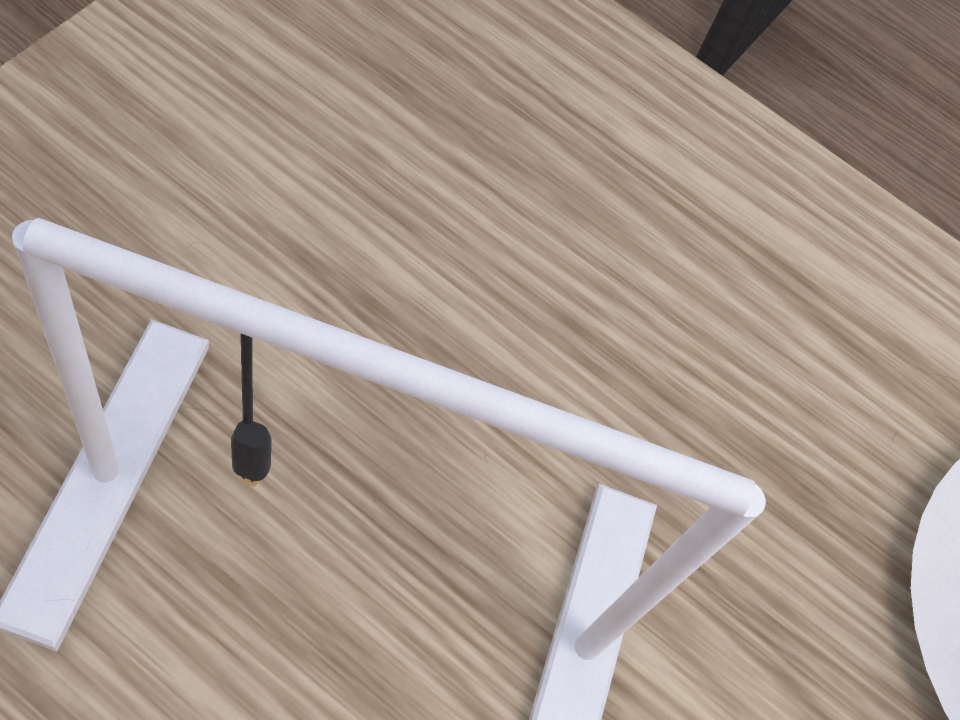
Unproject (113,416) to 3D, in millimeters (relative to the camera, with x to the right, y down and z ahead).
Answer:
(-171, 26, 550)

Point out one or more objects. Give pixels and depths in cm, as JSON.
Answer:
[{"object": "plug", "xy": [251, 452], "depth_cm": 43.3}]

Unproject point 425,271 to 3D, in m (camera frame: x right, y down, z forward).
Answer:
(-0.029, -0.047, 0.628)

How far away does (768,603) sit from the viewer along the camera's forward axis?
0.576 metres

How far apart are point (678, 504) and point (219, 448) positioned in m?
0.228

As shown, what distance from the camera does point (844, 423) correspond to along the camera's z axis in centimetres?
62.9

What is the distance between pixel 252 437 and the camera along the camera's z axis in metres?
0.431

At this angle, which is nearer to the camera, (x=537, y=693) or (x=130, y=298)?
(x=537, y=693)

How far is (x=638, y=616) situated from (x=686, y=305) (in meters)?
0.228

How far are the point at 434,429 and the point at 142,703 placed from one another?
0.185 metres

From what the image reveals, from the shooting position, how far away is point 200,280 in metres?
0.360

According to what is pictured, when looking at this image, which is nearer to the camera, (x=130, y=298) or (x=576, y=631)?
(x=576, y=631)

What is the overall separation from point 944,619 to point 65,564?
41.3 cm

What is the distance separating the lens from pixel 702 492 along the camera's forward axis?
1.175 feet

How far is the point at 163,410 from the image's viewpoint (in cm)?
55.5

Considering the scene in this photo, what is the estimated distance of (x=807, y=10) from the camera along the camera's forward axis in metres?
2.023

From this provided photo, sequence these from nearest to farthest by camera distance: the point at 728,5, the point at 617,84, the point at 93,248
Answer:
the point at 93,248
the point at 617,84
the point at 728,5

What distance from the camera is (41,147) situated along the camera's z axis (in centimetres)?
62.2
